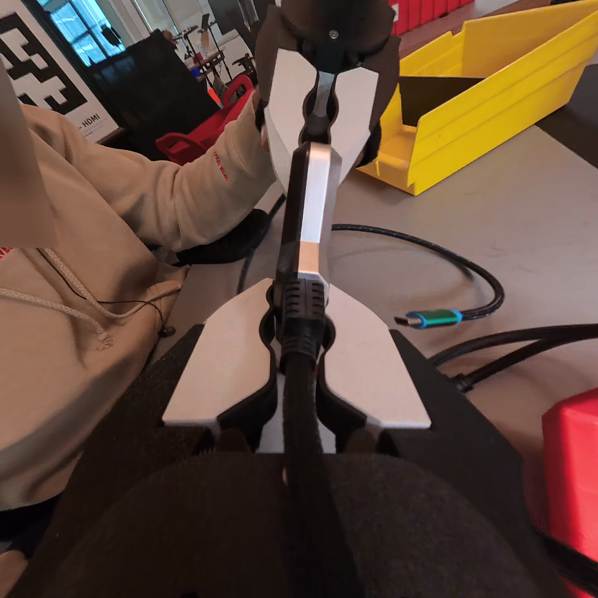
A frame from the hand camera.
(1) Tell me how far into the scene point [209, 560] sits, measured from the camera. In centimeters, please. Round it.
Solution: Estimated at 4 cm.
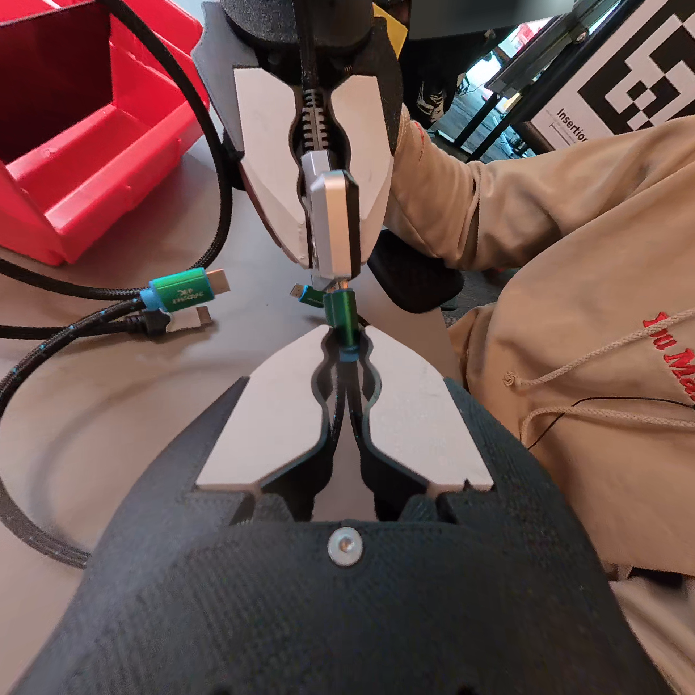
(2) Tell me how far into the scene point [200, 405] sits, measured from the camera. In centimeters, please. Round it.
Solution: Estimated at 21 cm.
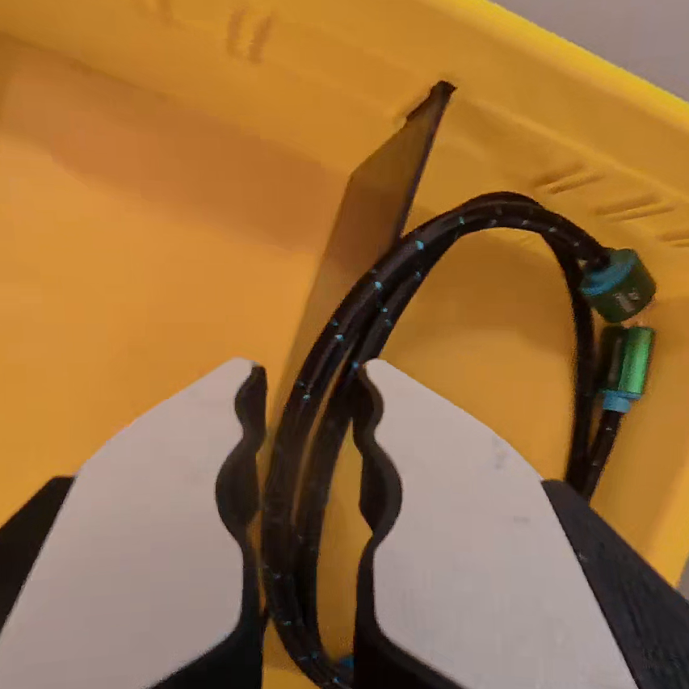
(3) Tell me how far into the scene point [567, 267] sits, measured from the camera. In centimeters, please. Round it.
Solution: Estimated at 22 cm.
